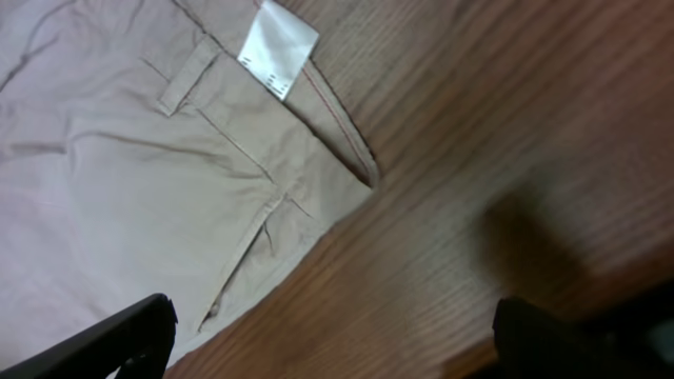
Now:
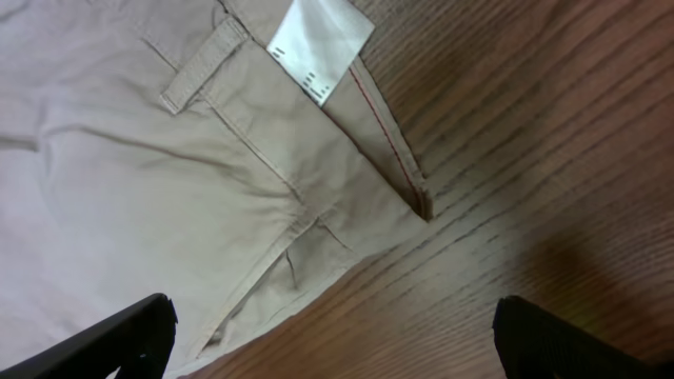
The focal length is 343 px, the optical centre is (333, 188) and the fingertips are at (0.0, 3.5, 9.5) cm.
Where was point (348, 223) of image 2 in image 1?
[308, 194]
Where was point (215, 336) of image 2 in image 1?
[213, 310]
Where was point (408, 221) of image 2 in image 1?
[354, 188]
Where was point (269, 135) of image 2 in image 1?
[243, 127]
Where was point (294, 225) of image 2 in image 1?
[268, 202]
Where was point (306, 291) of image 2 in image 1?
[284, 259]
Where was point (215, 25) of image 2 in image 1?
[196, 43]
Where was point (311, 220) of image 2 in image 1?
[280, 195]
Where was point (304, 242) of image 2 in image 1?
[277, 214]
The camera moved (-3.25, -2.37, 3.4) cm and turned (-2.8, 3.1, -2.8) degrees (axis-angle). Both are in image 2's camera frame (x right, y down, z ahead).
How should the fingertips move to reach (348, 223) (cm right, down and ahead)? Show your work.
Match in image 1: (308, 194)
Lens distortion: small
Without the rotation = (308, 194) rotated by (2.8, -3.1, 2.8) degrees = (289, 176)
Disparity in x = 289 − 348 = -59 px
Pixels from centre = 289 − 333 = -44 px
Depth = (focal length × move right − pixels from centre × move ahead) ÷ disparity = (343 × (-3.25) − (-44) × 3.4) ÷ (-59) = (-1114.75 − (-149.6)) ÷ (-59) = -965.15 ÷ (-59) = 16.4 cm
Right of the camera = (x − centre x) × depth ÷ focal length = (348 − 333) × 16.4 ÷ 343 = 0.7 cm
Down from the camera = (y − centre y) × depth ÷ focal length = (223 − 188) × 16.4 ÷ 343 = 1.7 cm
From the fingertips = (right, down, depth) − fingertips = (0.7, 1.7, 16.4) − (0.0, 3.5, 9.5) = (0.7, -1.8, 6.9) cm
Would closing now pinch that exact spot? no
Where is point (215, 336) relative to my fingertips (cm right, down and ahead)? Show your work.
Match in image 1: (213, 310)
Lens distortion: small
Without the rotation = (213, 310) rotated by (2.8, -3.1, 2.8) degrees = (188, 287)
Disparity in y = 287 − 336 = -49 px
Pixels from centre = 287 − 188 = 99 px
Depth = (focal length × move down − pixels from centre × move ahead) ÷ disparity = (343 × (-2.37) − 99 × 3.4) ÷ (-49) = (-812.91 − 336.6) ÷ (-49) = -1149.51 ÷ (-49) = 23.5 cm
Right of the camera ≈ -8.2 cm
Down from the camera ≈ 10.3 cm
From the fingertips = (right, down, depth) − fingertips = (-8.2, 10.3, 23.5) − (0.0, 3.5, 9.5) = (-8.2, 6.8, 14.0) cm
Would closing now pinch that exact spot? no
